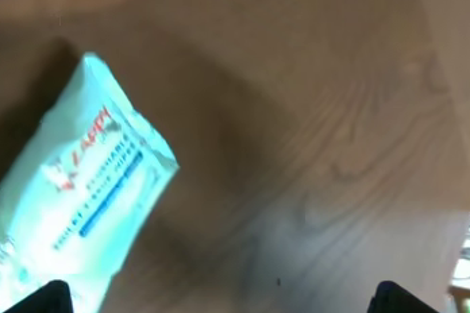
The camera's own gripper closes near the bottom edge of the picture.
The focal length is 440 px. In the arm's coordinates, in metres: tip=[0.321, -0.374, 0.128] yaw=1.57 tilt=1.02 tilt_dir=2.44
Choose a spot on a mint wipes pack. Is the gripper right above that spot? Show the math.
Mint wipes pack: pixel (54, 228)
Spot straight below the gripper: (17, 284)
Offset right in the picture ~ 0.012 m
Offset up in the picture ~ 0.021 m
Picture right, in the arm's axes = (cos(yaw), sin(yaw)) = (cos(1.57), sin(1.57)) = (0.001, 1.000)
Picture up, in the arm's axes = (-sin(yaw), cos(yaw)) = (-1.000, 0.001)
Move = offset right * picture right + offset up * picture up = 0.012 * (0.001, 1.000) + 0.021 * (-1.000, 0.001) = (-0.021, 0.012) m
Target = tip + move = (0.321, -0.374) + (-0.021, 0.012) = (0.300, -0.362) m
Length of the move = sqrt((-0.021)**2 + 0.012**2) = 0.024 m
Lined up (within 0.02 m)? 0.024 >= 0.02, so no
